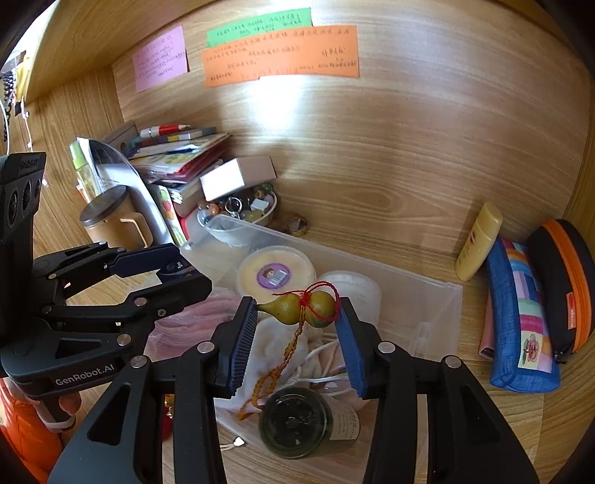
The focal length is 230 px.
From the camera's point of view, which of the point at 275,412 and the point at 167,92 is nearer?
the point at 275,412

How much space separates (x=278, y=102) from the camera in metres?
0.242

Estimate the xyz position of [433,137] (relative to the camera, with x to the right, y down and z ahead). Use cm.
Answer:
(15.3, -12.1, 19.7)

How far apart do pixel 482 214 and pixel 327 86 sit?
0.739ft

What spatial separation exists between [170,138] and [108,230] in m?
0.157

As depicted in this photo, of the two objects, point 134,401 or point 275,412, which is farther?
point 275,412

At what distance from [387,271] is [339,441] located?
133mm

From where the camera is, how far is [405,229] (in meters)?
0.287

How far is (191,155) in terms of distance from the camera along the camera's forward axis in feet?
0.810

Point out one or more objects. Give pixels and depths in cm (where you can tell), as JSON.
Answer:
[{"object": "yellow bottle", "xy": [478, 242], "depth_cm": 20.1}, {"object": "white cloth pouch", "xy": [279, 346]}, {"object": "small yellow-green gourd charm", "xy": [301, 307], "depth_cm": 11.4}, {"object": "dark glass jar", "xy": [298, 421]}]

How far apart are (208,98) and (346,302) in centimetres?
32.5

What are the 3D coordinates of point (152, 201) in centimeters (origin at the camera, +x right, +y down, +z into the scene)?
(-19.0, -6.2, 26.2)

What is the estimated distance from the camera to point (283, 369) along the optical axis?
0.115 m

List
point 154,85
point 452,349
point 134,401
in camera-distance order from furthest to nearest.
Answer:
1. point 154,85
2. point 452,349
3. point 134,401

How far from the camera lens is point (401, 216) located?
0.278 metres

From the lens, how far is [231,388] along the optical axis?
0.206 feet

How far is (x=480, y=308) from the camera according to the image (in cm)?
20.8

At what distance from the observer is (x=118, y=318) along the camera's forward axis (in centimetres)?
8.2
